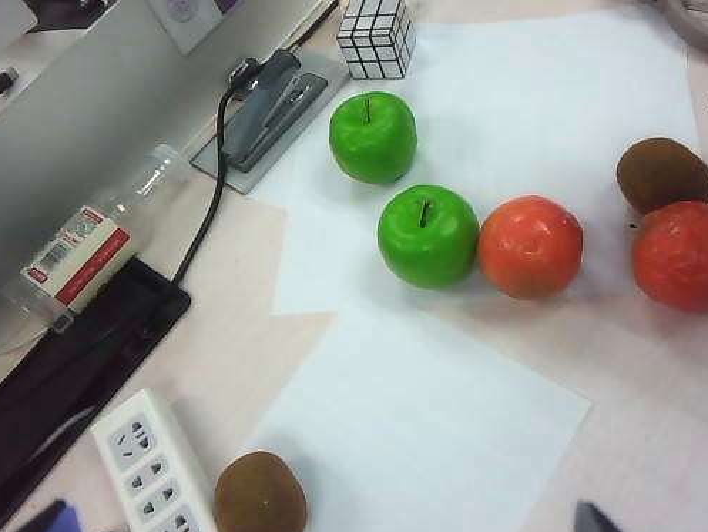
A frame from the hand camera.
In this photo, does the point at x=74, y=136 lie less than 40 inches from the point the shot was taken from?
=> Yes
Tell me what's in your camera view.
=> I see a pale tabletop with sheets of white paper and several fruits on it, along with a clear bottle, a power strip and a cube near a grey panel.
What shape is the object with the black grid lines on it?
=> It's a cube.
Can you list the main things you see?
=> Green apples, reddish-orange fruits, brown fruits, paper, bottle, power strip, patterned cube.
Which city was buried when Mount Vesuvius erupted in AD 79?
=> Pompeii was buried by that eruption, along with nearby towns such as Herculaneum.
